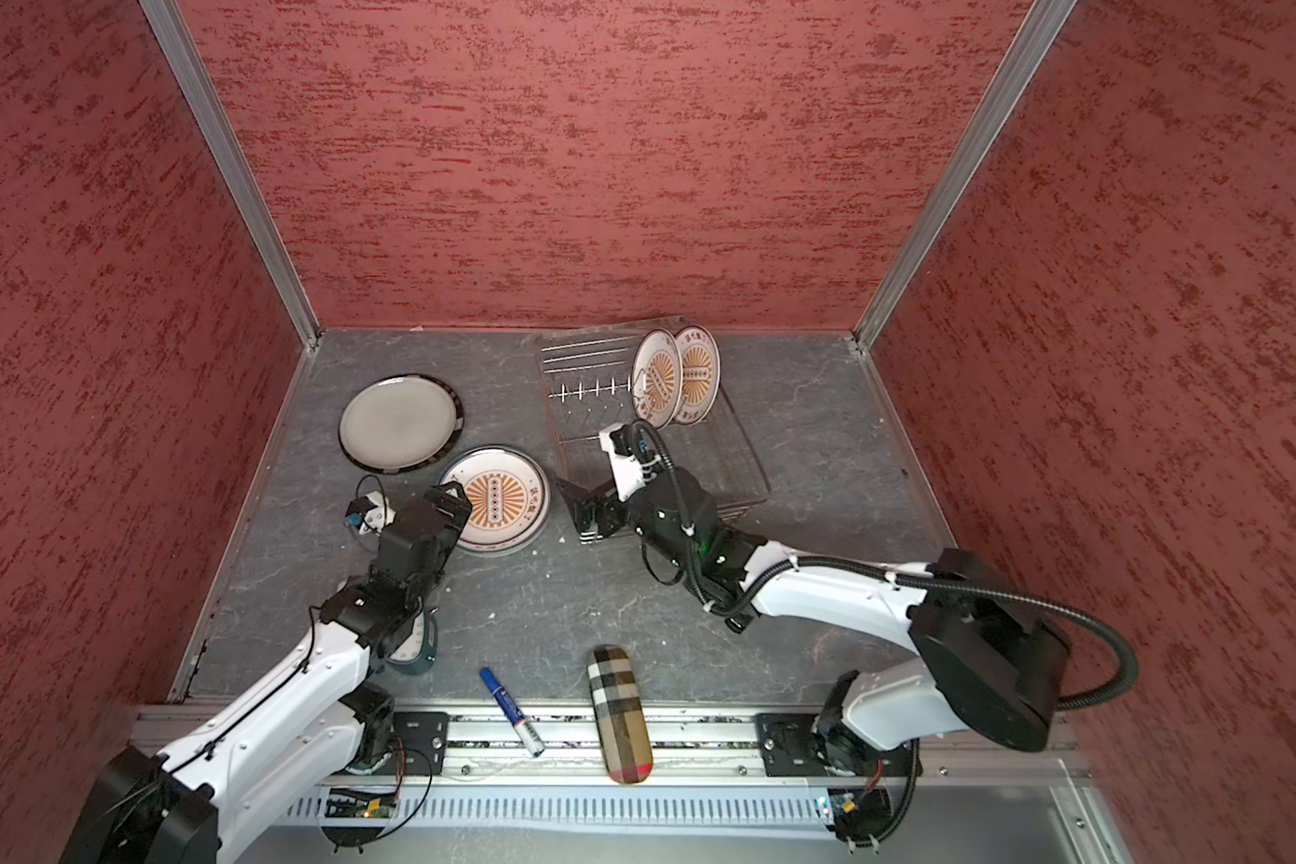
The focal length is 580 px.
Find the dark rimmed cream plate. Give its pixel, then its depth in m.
(394, 423), 1.056 m
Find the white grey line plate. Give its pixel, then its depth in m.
(404, 422), 1.057 m
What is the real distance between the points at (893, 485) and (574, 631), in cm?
61.7
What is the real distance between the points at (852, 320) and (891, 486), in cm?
41.3
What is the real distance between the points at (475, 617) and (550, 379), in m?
0.474
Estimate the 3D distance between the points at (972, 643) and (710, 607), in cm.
24.1
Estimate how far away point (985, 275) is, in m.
0.941
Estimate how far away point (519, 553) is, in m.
0.912
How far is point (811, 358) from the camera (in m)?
1.223
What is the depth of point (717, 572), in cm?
63.1
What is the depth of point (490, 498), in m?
0.961
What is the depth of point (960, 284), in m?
1.002
